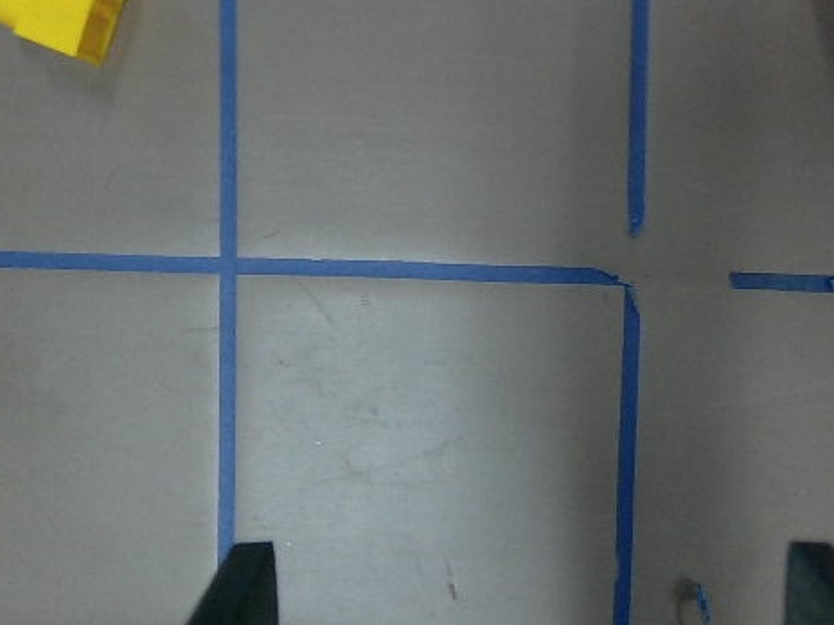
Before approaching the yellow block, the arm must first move 9.4 inches to the left and 6.3 inches up.
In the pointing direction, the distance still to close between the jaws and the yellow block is 12.5 inches.
